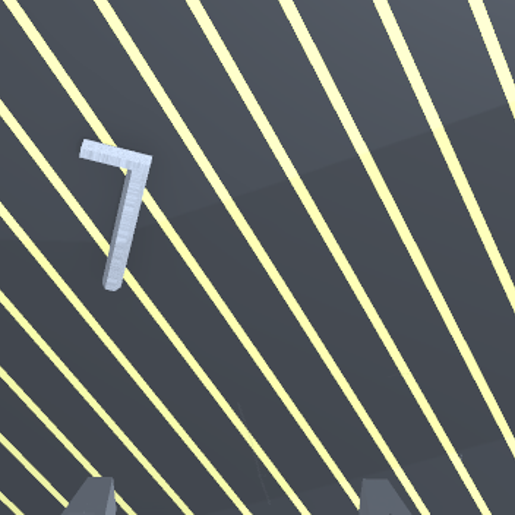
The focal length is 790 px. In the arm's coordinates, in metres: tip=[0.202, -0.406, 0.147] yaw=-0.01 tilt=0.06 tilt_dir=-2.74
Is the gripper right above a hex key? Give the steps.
Hex key: pixel (126, 205)
Spot straight below the gripper: (257, 203)
Error right in the image ≈ -0.035 m
Error up in the image ≈ 0.001 m
Image right, in the arm's axes = (cos(yaw), sin(yaw)) = (cos(-0.01), sin(-0.01)) = (1.000, -0.010)
Image up, in the arm's axes = (-sin(yaw), cos(yaw)) = (0.010, 1.000)
Move = error right × image right + error up × image up = -0.035 × (1.000, -0.010) + 0.001 × (0.010, 1.000) = (-0.035, 0.001) m
Goal = tip + move = (0.202, -0.406) + (-0.035, 0.001) = (0.167, -0.405) m
Distance to move = √((-0.035)² + 0.001²) = 0.035 m
Lined up (within 0.02 m)? 0.035 ≥ 0.02, so no
